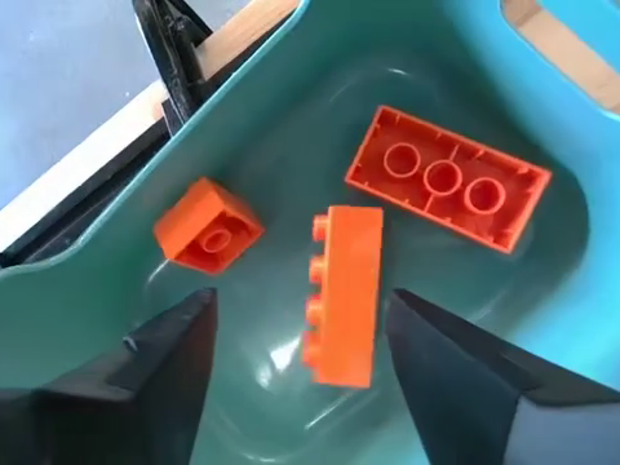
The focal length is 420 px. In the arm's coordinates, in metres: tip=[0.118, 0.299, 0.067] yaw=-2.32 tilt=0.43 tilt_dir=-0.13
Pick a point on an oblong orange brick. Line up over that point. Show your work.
Oblong orange brick: pixel (346, 296)
Going straight down, the gripper lands at: (331, 287)
Error right in the picture ≈ 0.006 m
Error up in the picture ≈ -0.003 m
Picture right, in the arm's axes = (cos(yaw), sin(yaw)) = (cos(-2.32), sin(-2.32)) = (-0.681, -0.732)
Picture up, in the arm's axes = (-sin(yaw), cos(yaw)) = (0.732, -0.681)
Move = error right * picture right + error up * picture up = 0.006 * (-0.681, -0.732) + (-0.003) * (0.732, -0.681) = (-0.006, -0.002) m
New position = tip + move = (0.118, 0.299) + (-0.006, -0.002) = (0.112, 0.297) m
Distance to move = sqrt((-0.006)^2 + (-0.002)^2) = 0.006 m
Lined up already (within 0.02 m)? 0.006 < 0.02, so yes
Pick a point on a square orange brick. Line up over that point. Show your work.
Square orange brick: pixel (208, 226)
Going straight down, the gripper lands at: (331, 287)
Error right in the picture ≈ -0.052 m
Error up in the picture ≈ 0.024 m
Picture right, in the arm's axes = (cos(yaw), sin(yaw)) = (cos(-2.32), sin(-2.32)) = (-0.681, -0.732)
Picture up, in the arm's axes = (-sin(yaw), cos(yaw)) = (0.732, -0.681)
Move = error right * picture right + error up * picture up = -0.052 * (-0.681, -0.732) + 0.024 * (0.732, -0.681) = (0.053, 0.022) m
New position = tip + move = (0.118, 0.299) + (0.053, 0.022) = (0.171, 0.321) m
Distance to move = sqrt(0.053^2 + 0.022^2) = 0.057 m
Lined up already (within 0.02 m)? 0.057 >= 0.02, so no
